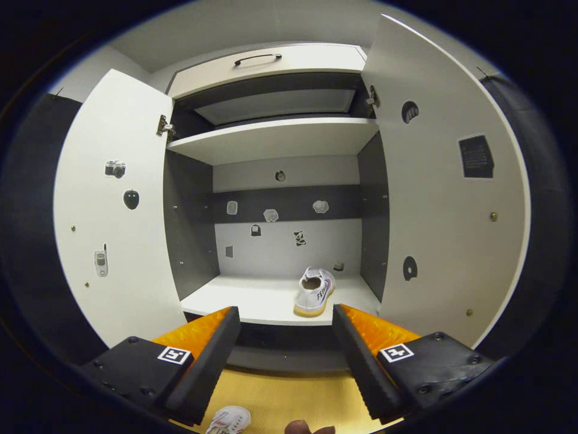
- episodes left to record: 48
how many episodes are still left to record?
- 48 episodes
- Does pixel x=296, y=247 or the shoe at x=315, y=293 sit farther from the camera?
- pixel x=296, y=247
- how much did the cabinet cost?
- Can't tell from the photo
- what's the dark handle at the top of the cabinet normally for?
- Pulling it open
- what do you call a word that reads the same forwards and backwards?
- It's called a palindrome.
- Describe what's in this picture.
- A fisheye view of an open white cabinet with stickers on its doors and back panel, a light-colored shoe inside, and two black and orange gripper fingers in front.
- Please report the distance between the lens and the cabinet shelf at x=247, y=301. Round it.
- 17 inches
